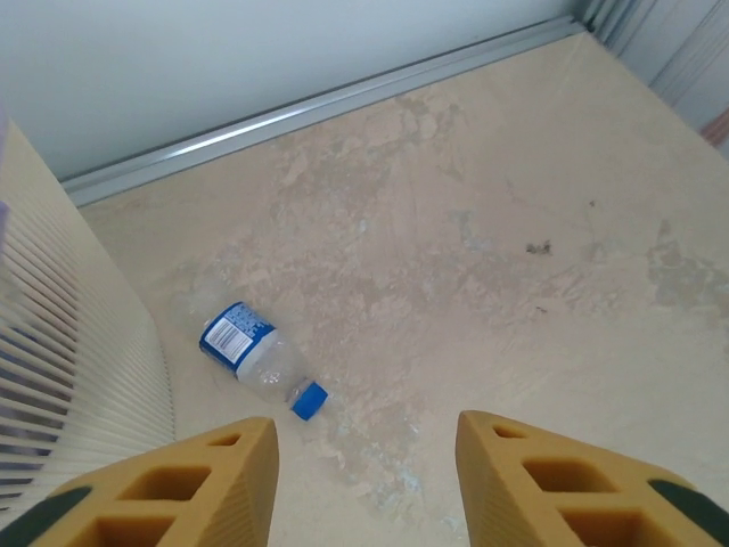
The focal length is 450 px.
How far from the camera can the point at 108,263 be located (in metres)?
0.32

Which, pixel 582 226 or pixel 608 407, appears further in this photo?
pixel 582 226

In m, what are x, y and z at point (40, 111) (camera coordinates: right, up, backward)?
(-0.344, 0.172, -0.472)

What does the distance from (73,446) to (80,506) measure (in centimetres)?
18.8

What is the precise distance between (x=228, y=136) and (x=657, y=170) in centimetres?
53.9

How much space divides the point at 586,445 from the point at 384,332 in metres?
0.36

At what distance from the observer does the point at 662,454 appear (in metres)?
0.40

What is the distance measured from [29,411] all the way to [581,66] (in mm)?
735

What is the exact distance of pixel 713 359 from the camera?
0.45 metres

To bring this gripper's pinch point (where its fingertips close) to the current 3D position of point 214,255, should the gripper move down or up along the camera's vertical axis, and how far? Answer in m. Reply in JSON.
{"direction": "up", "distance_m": 0.050}

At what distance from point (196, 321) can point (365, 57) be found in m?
0.44

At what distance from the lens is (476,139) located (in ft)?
1.83

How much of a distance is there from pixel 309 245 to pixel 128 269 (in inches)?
7.23

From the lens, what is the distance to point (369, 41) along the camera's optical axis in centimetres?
61.1

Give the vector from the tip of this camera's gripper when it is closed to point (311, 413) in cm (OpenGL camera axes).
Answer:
(-4.1, -8.4, -27.4)

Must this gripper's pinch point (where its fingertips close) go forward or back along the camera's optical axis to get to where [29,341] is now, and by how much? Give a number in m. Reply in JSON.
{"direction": "forward", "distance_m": 0.084}

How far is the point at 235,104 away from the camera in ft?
1.93

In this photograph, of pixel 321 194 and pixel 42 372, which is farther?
pixel 321 194

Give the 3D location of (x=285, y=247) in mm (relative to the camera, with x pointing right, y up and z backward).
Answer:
(-79, 24, -469)

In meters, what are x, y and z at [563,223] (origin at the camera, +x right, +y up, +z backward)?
(0.234, 0.054, -0.509)

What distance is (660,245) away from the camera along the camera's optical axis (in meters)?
0.51

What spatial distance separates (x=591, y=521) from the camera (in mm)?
58

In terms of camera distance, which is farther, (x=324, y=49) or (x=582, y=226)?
(x=324, y=49)

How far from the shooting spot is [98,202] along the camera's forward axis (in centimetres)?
47.8

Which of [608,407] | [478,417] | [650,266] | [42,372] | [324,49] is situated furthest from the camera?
[324,49]

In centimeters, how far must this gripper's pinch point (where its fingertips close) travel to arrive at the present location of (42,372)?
17.7

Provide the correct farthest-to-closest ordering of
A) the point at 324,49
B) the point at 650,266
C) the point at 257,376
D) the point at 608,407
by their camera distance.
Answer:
1. the point at 324,49
2. the point at 650,266
3. the point at 608,407
4. the point at 257,376
